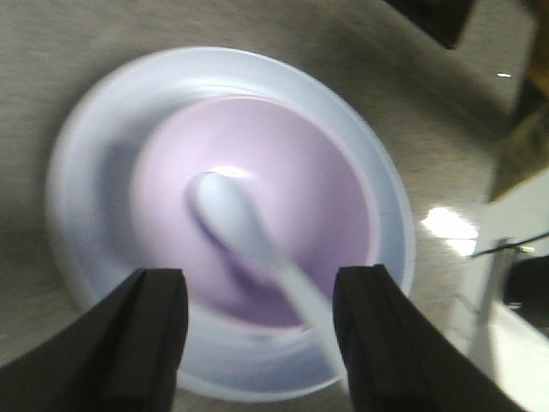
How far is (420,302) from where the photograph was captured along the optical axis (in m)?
0.312

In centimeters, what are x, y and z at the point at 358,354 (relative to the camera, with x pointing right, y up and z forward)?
(1.9, -3.3, 8.5)

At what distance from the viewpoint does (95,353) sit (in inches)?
3.00

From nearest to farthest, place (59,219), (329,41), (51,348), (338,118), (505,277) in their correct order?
(51,348)
(59,219)
(338,118)
(329,41)
(505,277)

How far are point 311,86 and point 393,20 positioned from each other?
0.167 metres

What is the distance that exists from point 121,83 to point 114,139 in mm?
35

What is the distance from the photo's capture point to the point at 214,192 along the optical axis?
0.880 feet

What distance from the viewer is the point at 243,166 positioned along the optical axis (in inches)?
10.99

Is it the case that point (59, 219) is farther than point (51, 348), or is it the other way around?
point (59, 219)

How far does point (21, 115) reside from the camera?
9.99 inches

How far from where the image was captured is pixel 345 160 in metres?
0.246

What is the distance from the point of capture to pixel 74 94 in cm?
26.9

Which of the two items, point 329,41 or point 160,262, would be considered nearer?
point 160,262

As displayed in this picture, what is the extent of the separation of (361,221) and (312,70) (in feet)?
0.537

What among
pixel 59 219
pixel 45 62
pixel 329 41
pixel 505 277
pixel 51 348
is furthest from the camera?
pixel 505 277

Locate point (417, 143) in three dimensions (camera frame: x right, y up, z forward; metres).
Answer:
(0.130, 0.038, 0.367)

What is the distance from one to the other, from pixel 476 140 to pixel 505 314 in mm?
174

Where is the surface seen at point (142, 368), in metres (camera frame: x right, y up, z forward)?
(-0.021, -0.032, 0.075)

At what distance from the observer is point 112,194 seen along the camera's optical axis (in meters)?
0.247

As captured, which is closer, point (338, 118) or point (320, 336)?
point (320, 336)

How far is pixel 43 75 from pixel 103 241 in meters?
0.116

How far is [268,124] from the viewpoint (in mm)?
256
